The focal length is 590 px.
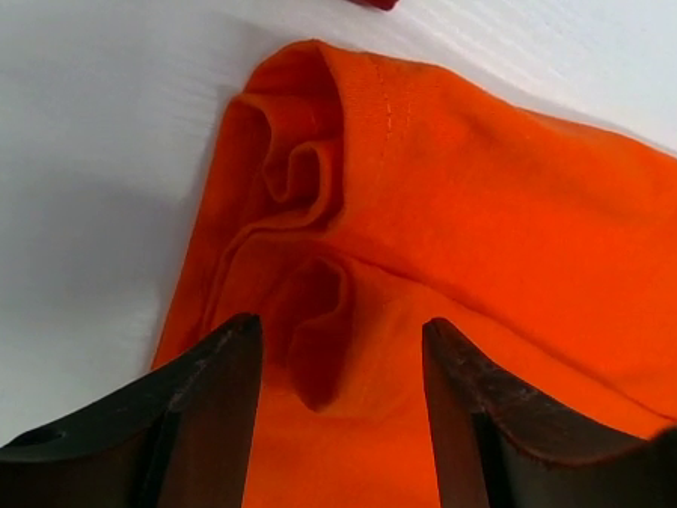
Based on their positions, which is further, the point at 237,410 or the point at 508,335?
the point at 508,335

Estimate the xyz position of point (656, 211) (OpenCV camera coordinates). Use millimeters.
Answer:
(122, -16, 219)

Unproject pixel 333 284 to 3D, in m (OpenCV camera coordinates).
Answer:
(-0.001, 0.008, 0.159)

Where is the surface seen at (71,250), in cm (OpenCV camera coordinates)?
(-6.5, -0.1, 14.7)

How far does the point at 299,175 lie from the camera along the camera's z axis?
0.140m

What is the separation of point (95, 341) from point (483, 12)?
0.143 meters

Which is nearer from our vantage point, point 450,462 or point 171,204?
point 450,462

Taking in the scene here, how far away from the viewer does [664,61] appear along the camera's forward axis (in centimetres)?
20.8

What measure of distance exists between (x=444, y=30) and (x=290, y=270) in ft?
0.269

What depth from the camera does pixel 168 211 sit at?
0.153 meters

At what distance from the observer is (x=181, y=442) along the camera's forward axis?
8.5 cm

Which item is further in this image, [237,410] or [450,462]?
[237,410]

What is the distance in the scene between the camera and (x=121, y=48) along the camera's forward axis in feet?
0.453

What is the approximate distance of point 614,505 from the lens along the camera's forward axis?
4.2 cm

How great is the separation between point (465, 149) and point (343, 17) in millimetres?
52

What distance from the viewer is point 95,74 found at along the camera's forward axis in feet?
0.451

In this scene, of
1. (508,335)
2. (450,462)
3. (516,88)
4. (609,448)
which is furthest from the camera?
(508,335)

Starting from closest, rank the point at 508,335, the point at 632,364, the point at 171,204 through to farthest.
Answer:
the point at 171,204, the point at 508,335, the point at 632,364

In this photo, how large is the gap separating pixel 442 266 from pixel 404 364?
32mm

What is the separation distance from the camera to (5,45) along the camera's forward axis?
12.9 cm

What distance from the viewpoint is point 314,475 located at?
0.642ft

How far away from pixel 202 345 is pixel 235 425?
1.7 centimetres

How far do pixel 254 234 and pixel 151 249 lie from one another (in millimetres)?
27
